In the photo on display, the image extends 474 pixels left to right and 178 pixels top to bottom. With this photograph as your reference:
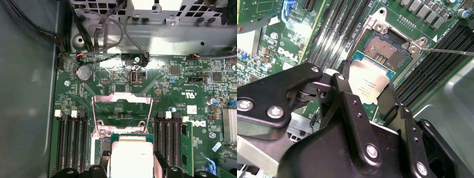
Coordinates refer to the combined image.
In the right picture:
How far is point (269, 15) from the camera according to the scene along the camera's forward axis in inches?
5.17

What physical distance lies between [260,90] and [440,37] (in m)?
0.174

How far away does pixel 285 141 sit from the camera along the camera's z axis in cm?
6.2

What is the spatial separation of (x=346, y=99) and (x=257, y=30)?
0.143 metres

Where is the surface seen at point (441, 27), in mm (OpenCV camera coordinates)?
(91, -64, 153)

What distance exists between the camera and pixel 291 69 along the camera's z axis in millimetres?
92

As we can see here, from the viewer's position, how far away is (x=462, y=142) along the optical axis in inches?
5.52

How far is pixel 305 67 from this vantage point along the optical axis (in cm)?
10.2

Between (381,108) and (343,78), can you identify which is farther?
(381,108)

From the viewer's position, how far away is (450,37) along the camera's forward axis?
15.6cm

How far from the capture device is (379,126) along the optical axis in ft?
0.295

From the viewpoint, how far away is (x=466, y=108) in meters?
0.154

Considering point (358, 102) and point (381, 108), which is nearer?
point (358, 102)

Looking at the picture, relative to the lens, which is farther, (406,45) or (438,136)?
(406,45)

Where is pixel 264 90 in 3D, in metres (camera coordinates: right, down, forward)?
(-0.042, 0.001, 0.068)

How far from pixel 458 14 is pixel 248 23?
0.188 m

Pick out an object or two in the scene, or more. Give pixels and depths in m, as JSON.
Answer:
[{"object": "thin locking lever", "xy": [448, 51], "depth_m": 0.129}, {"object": "cpu", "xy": [364, 78], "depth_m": 0.145}]

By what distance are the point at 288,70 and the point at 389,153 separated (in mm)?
75
